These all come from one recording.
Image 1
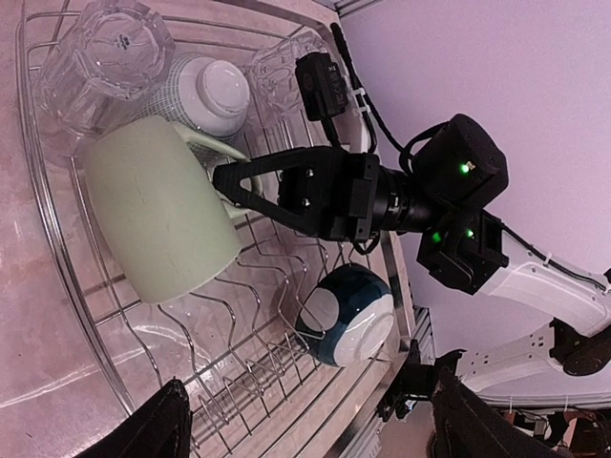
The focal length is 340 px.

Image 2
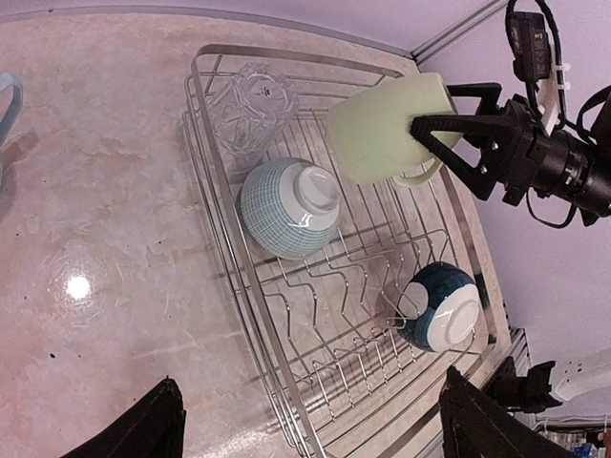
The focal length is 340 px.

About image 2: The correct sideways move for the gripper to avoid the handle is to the left.
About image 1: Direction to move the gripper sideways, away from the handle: right.
